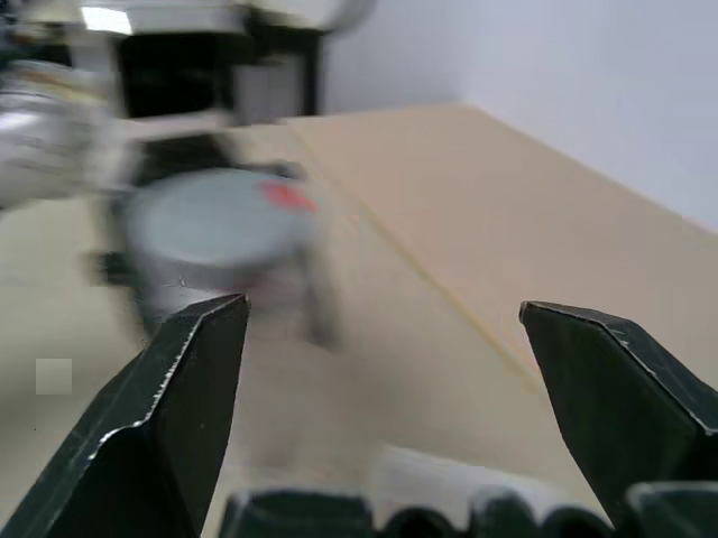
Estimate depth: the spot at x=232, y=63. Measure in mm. It's roughly 155mm from the lens.
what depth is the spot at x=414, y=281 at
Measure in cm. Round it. Roughly 42cm from the viewpoint.
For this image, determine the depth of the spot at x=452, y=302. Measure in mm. It's about 406mm away.
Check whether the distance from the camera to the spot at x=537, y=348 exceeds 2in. yes
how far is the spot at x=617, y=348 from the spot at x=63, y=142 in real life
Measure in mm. Straight line: 259mm.
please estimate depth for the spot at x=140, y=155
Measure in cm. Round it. The spot at x=140, y=155 sits about 16cm away.
